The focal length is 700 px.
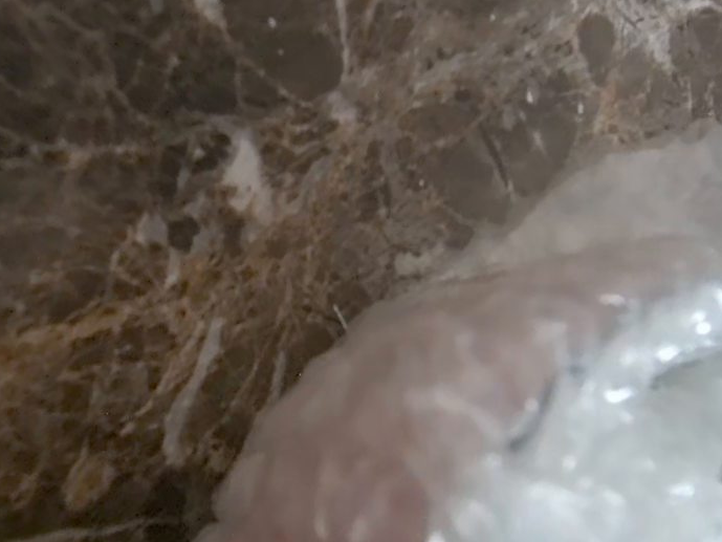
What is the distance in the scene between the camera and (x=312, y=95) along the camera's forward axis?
5.08 inches

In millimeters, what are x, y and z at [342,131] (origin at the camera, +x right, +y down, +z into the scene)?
(-5, -24, 135)

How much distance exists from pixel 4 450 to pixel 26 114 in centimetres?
4.5

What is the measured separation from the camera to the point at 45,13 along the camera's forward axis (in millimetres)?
94

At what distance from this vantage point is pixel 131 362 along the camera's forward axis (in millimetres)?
106

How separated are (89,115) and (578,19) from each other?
0.432 feet

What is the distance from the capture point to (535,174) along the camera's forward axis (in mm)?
180

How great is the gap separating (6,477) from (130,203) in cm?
4.2

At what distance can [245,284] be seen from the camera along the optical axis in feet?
0.397

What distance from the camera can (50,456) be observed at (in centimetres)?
9.8

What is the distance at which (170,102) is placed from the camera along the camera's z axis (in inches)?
4.29

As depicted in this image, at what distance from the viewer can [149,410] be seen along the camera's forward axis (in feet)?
0.358

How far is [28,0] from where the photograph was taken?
0.093 metres

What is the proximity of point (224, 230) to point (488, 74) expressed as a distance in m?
0.076

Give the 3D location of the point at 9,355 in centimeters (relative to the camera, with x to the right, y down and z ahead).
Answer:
(-5.0, 1.1, 9.3)

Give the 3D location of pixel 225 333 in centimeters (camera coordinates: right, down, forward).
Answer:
(-2.4, 1.0, 11.9)
